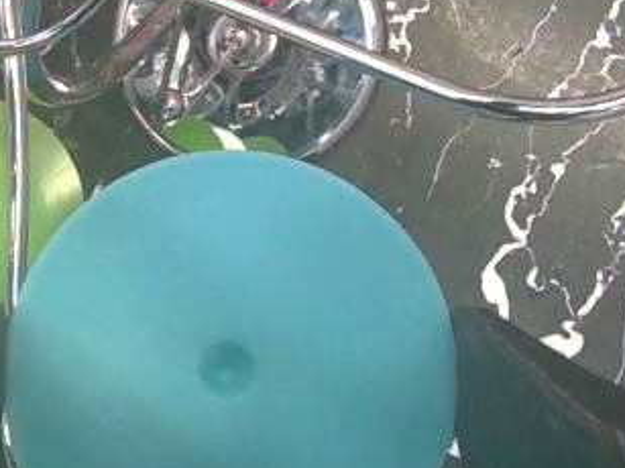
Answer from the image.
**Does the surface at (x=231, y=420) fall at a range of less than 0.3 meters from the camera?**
Yes.

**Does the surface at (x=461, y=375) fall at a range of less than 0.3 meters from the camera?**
Yes.

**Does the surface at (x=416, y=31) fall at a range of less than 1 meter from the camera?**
Yes.

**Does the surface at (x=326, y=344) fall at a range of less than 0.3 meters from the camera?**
Yes.

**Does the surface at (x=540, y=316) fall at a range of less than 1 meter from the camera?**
Yes.

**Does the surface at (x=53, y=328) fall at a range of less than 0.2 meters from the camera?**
Yes.

